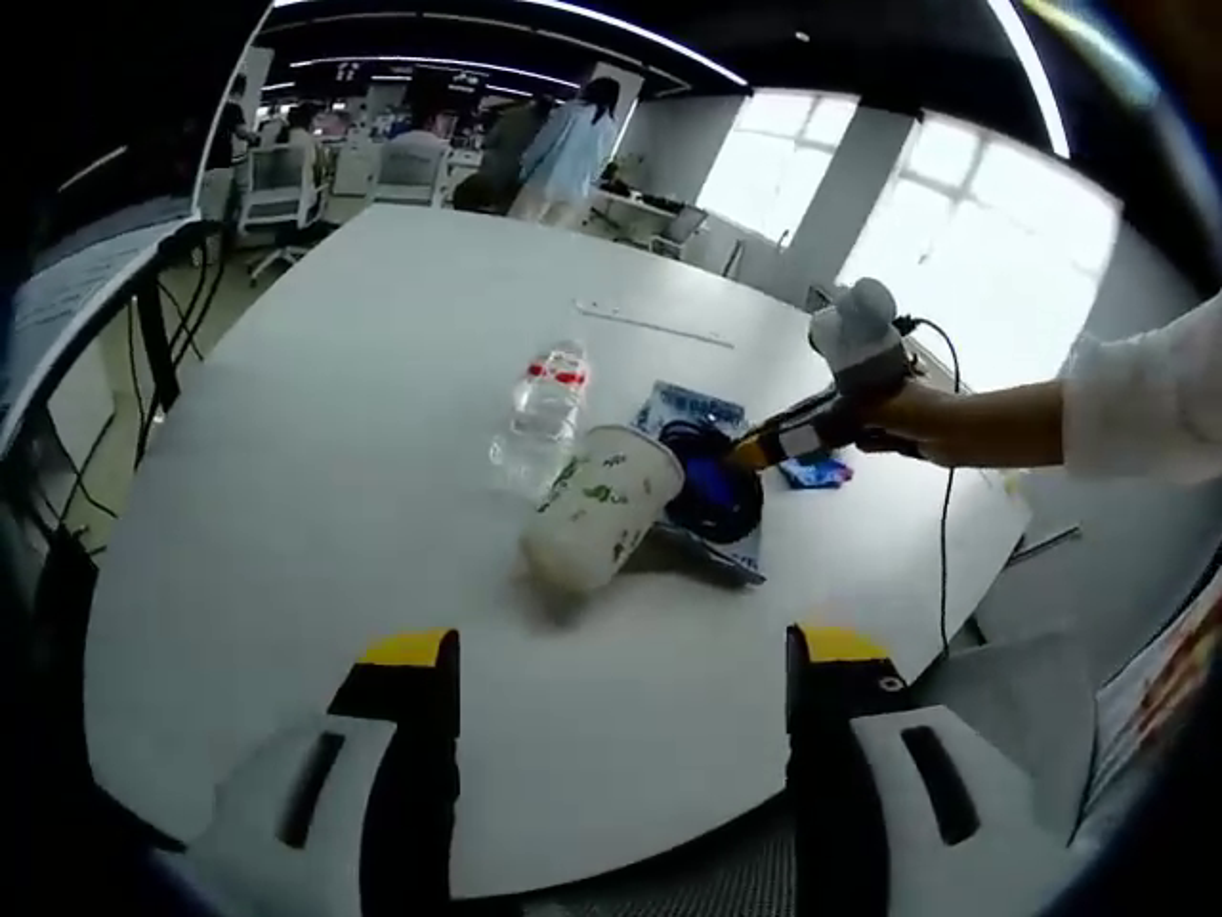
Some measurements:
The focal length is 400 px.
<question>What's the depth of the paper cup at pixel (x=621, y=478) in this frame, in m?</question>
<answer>0.209 m.</answer>
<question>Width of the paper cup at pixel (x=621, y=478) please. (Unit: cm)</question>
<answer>5.3 cm.</answer>
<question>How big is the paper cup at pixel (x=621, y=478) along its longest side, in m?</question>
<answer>0.096 m.</answer>
